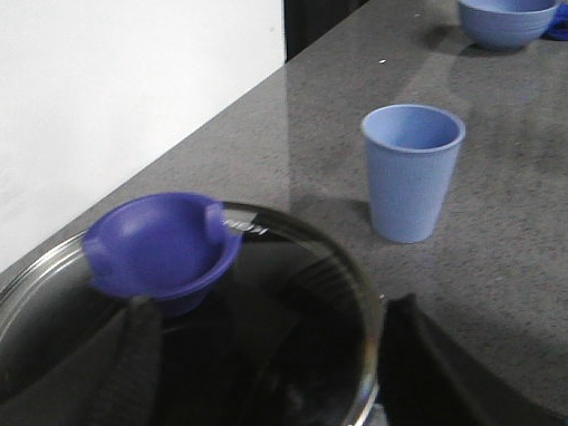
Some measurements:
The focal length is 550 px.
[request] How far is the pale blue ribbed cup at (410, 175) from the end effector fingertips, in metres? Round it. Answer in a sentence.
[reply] From the end effector fingertips to the pale blue ribbed cup at (410, 175) it is 0.35 m.
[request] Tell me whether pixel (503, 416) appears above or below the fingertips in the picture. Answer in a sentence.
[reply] Pixel (503, 416) appears below the fingertips in the picture.
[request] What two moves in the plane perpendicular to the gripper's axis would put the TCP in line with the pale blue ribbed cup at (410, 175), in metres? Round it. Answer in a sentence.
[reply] The in-plane displacement from the gripper axis to the pale blue ribbed cup at (410, 175) amounts to 0.12 m right and 0.08 m down.
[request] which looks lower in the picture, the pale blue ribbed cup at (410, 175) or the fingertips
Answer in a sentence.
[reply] In the picture, the fingertips appear lower than the pale blue ribbed cup at (410, 175).
